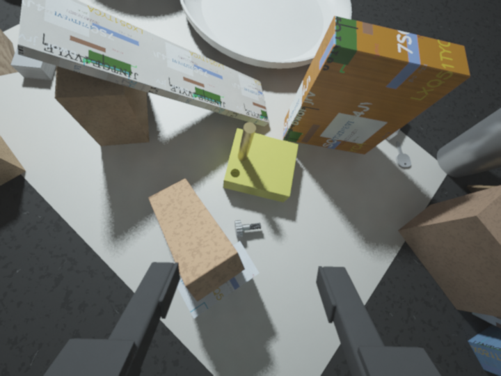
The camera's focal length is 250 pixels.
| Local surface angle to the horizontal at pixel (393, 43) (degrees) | 0 |
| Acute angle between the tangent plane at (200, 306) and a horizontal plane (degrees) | 0 |
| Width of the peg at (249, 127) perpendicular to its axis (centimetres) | 1 |
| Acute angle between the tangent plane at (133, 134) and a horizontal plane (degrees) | 90 |
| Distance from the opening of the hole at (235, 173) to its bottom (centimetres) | 1 |
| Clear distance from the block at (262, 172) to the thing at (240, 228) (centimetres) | 3 |
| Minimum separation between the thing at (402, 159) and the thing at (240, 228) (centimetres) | 22 |
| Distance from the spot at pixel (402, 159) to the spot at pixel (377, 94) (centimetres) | 16 |
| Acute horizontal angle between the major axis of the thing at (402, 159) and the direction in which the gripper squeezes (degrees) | 82 |
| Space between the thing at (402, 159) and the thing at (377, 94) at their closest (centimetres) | 5 |
